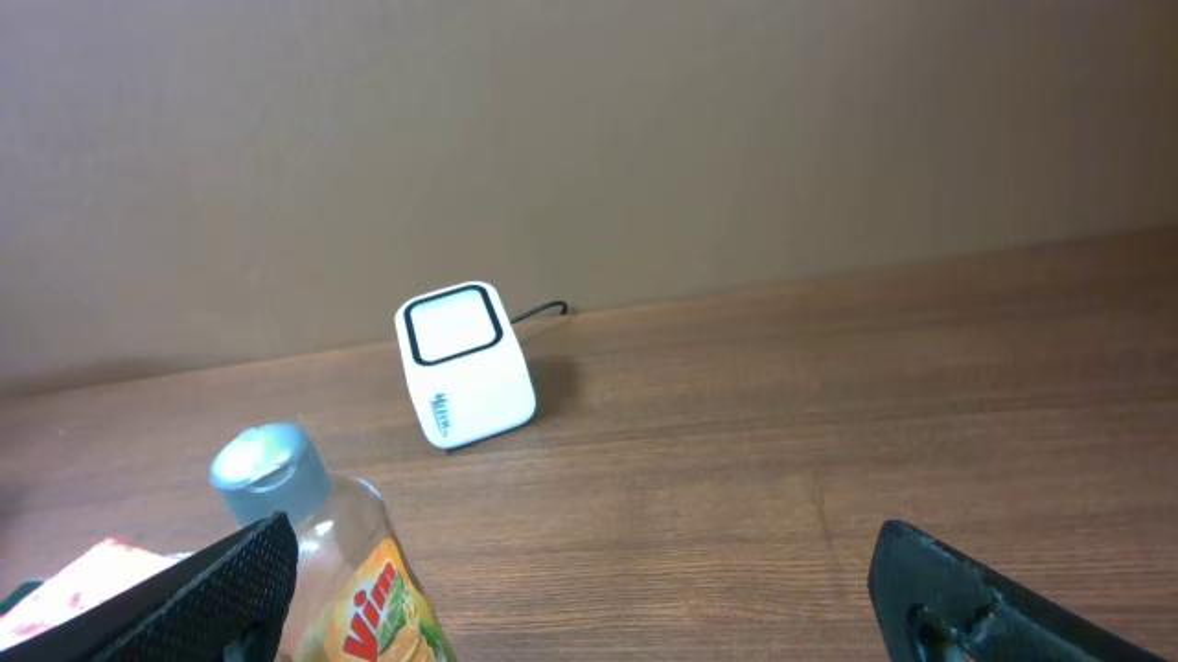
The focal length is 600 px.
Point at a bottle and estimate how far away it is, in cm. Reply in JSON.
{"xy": [361, 615], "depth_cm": 20.7}
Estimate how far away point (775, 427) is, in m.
0.41
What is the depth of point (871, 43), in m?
0.51
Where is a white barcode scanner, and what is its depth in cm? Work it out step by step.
Position in the image: (468, 377)
Endpoints: (407, 381), (517, 345)
Apparent size = sqrt((517 - 407)^2 + (381 - 345)^2) = 116 px
Actual size ≈ 8.7 cm
Distance = focal length * actual size / apparent size = 600 * 8.7 / 116 = 45.0 cm
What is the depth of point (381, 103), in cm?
56.6
